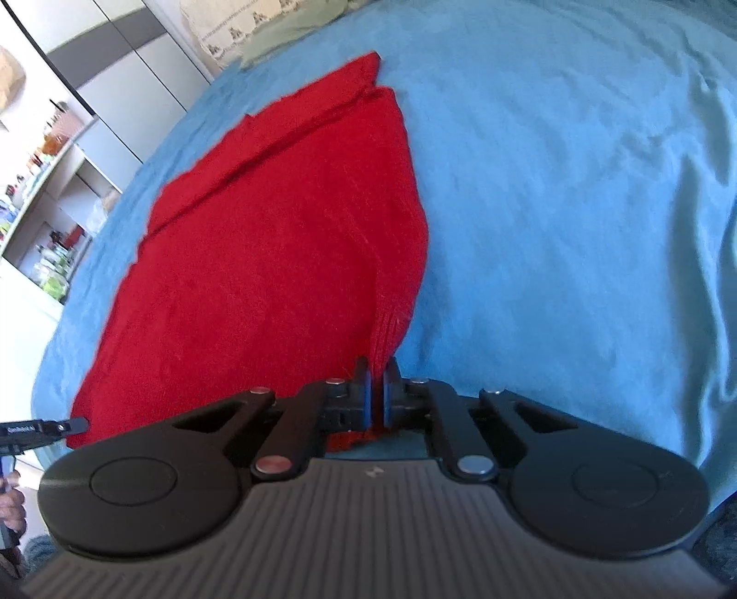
Do you have the sweater in sight? Answer yes or no.
Answer: yes
